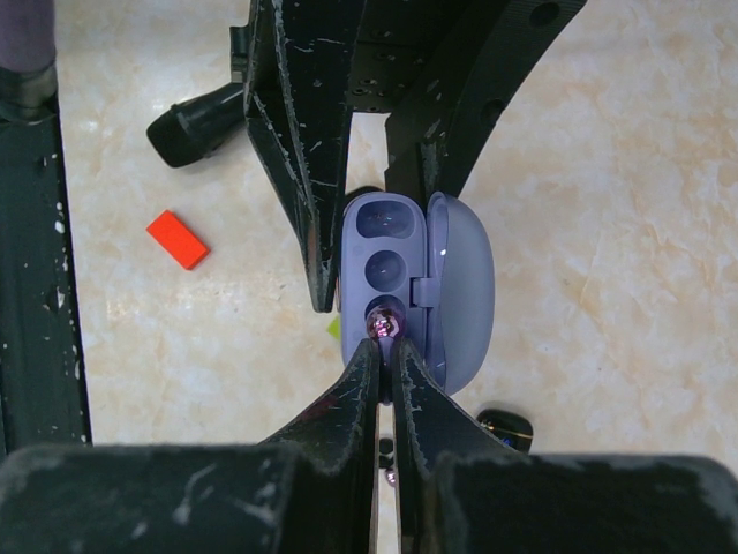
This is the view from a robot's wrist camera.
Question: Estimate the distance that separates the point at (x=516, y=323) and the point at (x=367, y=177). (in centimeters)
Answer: 19.3 cm

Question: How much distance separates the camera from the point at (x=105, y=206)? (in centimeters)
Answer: 45.5 cm

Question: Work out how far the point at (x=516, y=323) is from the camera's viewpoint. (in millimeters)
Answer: 455 mm

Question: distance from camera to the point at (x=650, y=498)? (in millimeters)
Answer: 31 mm

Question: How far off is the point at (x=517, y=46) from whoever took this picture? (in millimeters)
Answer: 131 mm

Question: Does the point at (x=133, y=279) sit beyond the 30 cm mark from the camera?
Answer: Yep

